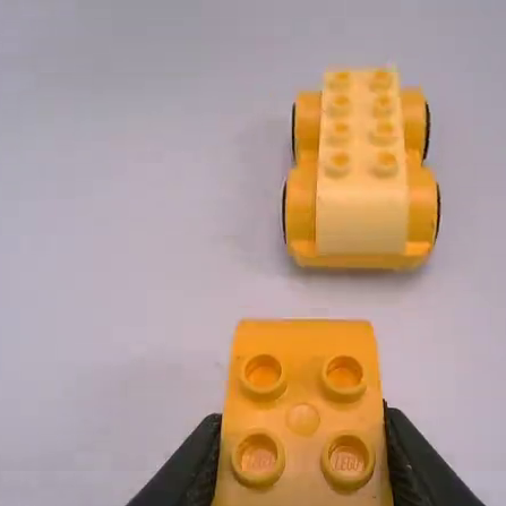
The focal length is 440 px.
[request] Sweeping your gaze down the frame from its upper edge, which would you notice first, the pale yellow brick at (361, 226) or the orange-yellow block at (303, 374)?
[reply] The pale yellow brick
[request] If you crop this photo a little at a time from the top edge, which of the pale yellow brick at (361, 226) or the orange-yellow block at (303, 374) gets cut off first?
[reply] The pale yellow brick
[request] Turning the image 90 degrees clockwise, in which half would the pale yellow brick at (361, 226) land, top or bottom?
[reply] Bottom
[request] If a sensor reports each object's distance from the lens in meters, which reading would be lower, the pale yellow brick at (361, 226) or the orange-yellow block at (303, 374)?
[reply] The orange-yellow block
